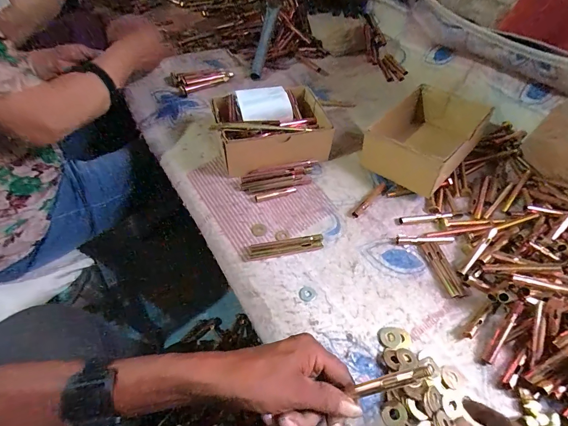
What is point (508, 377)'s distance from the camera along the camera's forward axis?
0.351 m

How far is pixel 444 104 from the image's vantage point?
0.561 metres

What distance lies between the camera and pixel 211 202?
0.499m

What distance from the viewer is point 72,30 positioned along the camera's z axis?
89.0cm

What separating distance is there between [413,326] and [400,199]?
208mm

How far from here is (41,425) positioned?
0.265 meters

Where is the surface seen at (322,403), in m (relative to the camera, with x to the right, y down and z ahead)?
(0.034, 0.166, 0.276)

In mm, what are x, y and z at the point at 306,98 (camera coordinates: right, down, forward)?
(41, -207, 574)

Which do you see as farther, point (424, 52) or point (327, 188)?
point (424, 52)

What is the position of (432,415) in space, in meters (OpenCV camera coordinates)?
(0.151, 0.205, 0.319)

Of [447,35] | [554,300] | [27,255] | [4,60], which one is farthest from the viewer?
[447,35]

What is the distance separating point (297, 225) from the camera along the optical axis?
0.482 meters

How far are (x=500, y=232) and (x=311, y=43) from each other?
0.598 m

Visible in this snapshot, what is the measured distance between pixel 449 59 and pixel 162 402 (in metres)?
0.781

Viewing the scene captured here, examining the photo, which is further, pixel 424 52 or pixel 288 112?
pixel 424 52

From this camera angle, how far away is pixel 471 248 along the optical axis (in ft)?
1.503

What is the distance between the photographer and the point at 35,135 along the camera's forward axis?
449 millimetres

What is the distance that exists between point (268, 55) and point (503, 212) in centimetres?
57.2

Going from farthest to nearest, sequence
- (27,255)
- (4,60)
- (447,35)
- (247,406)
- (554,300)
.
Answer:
(447,35) > (27,255) > (4,60) > (554,300) > (247,406)

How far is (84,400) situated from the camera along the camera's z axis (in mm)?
267

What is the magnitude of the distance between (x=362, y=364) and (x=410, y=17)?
700 mm

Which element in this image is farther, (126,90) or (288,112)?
(126,90)

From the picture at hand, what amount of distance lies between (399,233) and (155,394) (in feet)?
1.206
